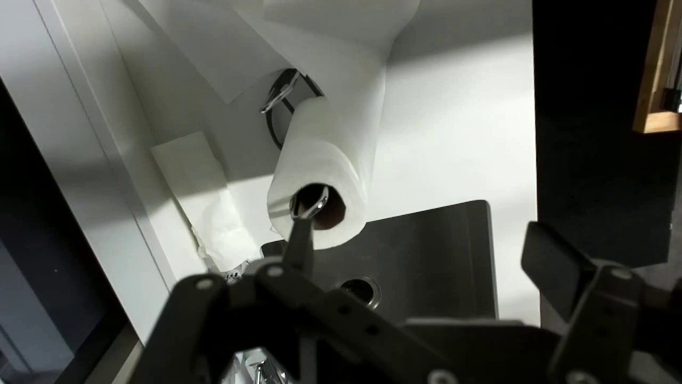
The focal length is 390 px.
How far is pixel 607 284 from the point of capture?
0.361 ft

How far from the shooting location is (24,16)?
1.604ft

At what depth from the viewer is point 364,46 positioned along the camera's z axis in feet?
1.844

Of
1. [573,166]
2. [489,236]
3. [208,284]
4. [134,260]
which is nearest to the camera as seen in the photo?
[208,284]

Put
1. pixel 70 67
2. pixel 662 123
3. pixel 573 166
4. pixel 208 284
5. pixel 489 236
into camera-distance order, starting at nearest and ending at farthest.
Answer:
pixel 208 284 < pixel 70 67 < pixel 489 236 < pixel 662 123 < pixel 573 166

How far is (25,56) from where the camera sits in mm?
504

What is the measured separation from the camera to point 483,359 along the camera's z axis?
8.4 cm

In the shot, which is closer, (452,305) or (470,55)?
(470,55)

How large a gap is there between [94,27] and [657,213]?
1924 millimetres

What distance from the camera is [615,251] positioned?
1.634 meters

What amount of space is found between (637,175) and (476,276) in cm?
117.7

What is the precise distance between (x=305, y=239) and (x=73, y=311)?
2.224 ft

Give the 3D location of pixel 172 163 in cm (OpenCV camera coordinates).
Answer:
(-27.3, -4.7, 62.0)

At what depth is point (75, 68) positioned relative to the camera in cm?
50.8

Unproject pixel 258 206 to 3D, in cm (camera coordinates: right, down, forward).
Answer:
(-14.7, 2.3, 67.3)

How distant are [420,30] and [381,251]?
404 millimetres

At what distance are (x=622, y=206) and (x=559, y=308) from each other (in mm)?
1756

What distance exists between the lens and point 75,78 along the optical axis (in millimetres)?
512

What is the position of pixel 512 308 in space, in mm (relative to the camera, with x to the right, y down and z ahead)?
(324, 223, 755)

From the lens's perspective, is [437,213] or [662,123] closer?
[437,213]

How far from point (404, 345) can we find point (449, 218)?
2.169 ft

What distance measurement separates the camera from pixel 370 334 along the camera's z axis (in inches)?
3.29
